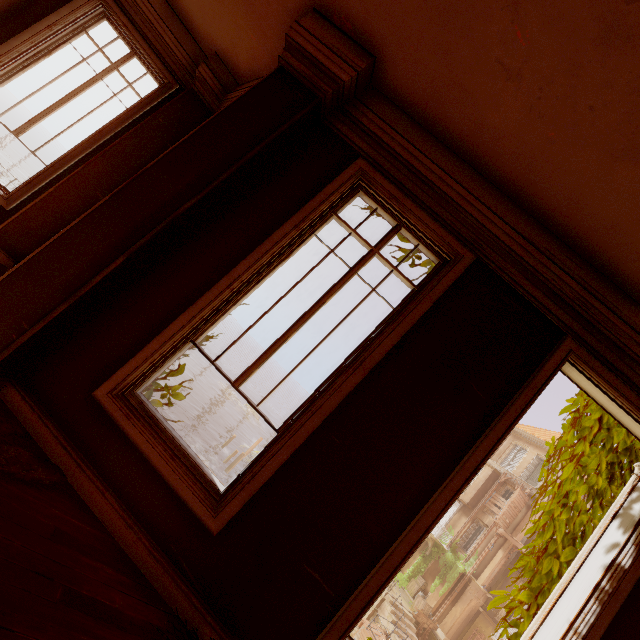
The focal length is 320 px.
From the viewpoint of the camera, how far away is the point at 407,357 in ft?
8.11

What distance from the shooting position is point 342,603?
2109mm

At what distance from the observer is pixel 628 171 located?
6.37 ft

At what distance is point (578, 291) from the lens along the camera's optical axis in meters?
2.50

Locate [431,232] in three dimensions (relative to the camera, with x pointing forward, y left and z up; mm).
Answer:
(2652, -924, 725)

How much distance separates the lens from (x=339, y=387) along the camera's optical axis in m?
2.36

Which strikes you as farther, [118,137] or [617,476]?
[118,137]

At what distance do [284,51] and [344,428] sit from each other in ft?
10.3

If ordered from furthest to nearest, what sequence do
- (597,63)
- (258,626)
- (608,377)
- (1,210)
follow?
(1,210), (608,377), (258,626), (597,63)

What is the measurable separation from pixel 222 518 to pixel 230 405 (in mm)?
70405

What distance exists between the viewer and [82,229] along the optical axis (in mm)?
2357

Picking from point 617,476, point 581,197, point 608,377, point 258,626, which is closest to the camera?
point 258,626

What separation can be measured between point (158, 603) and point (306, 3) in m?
4.63

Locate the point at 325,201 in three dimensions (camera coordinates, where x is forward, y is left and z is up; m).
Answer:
(2.67, -0.05, 0.99)

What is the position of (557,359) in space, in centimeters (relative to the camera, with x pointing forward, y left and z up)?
(246, -183, -30)

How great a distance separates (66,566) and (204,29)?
5652mm

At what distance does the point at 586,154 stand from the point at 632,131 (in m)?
0.25

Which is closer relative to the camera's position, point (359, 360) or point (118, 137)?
point (359, 360)

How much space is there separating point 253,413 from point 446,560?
55.0m

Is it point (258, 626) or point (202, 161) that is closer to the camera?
point (258, 626)

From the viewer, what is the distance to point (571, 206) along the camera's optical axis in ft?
7.68

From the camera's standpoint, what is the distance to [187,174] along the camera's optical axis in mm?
2482

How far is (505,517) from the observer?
25.6 metres
